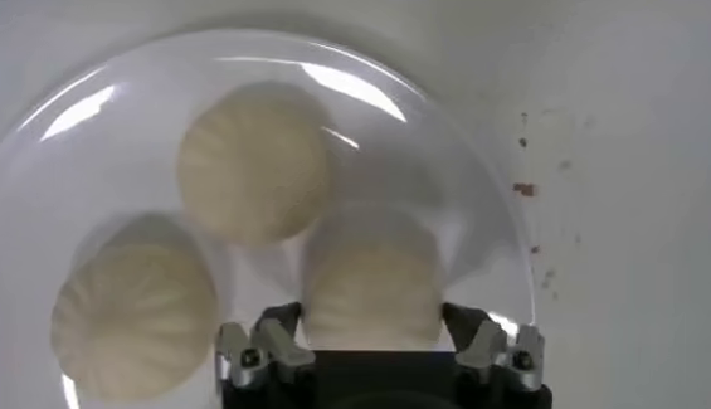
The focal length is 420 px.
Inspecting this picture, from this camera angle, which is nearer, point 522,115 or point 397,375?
point 397,375

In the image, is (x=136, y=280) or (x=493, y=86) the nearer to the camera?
(x=136, y=280)

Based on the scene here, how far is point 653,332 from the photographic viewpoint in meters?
0.271

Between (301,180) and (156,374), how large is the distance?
115 millimetres

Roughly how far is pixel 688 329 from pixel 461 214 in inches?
7.10

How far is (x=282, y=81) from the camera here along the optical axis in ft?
0.762

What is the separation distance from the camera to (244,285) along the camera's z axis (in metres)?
0.238

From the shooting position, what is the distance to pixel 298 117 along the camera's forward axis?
0.750ft

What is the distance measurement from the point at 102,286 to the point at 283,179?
98 mm

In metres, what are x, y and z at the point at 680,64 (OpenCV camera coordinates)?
(0.214, -0.092, 0.278)

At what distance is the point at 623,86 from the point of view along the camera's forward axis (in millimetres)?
273

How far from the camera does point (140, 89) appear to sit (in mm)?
223

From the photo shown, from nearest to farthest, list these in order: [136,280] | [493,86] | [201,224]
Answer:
1. [136,280]
2. [201,224]
3. [493,86]

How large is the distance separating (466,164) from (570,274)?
0.105m

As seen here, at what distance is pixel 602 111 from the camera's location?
0.271m

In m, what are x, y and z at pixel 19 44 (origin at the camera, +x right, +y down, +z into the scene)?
(-0.191, -0.090, 0.236)

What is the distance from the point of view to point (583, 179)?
268 mm

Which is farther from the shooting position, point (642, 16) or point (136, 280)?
point (642, 16)

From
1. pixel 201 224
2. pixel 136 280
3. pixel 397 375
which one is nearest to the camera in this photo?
pixel 397 375

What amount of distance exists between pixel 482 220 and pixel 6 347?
0.264 meters

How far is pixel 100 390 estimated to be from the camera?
187 millimetres

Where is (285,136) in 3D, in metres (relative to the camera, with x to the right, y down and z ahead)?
(-0.037, -0.035, 0.219)

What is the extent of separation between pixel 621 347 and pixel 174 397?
0.279 metres
